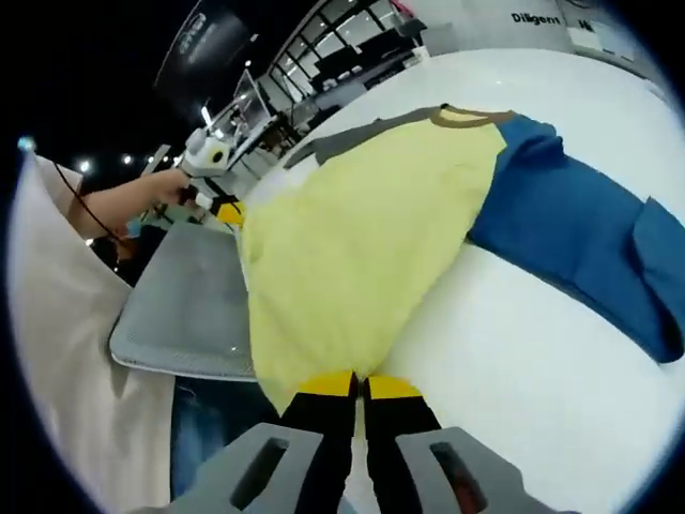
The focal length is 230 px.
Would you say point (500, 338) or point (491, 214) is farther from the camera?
point (491, 214)
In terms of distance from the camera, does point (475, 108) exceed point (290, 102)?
no
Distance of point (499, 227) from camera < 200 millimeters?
yes
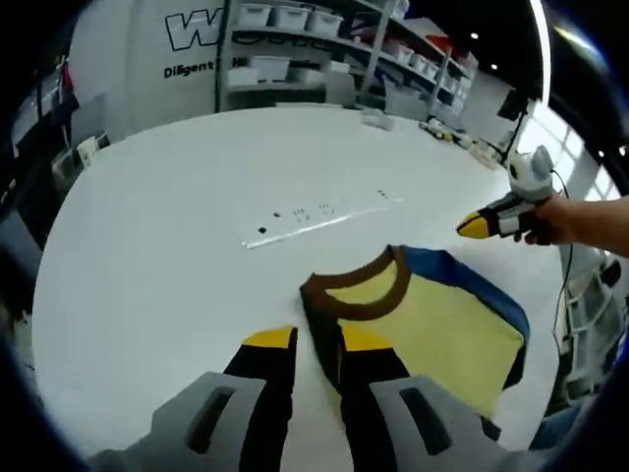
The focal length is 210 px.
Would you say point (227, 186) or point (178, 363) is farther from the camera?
point (227, 186)
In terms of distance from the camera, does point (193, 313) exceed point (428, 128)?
no
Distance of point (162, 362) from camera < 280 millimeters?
yes
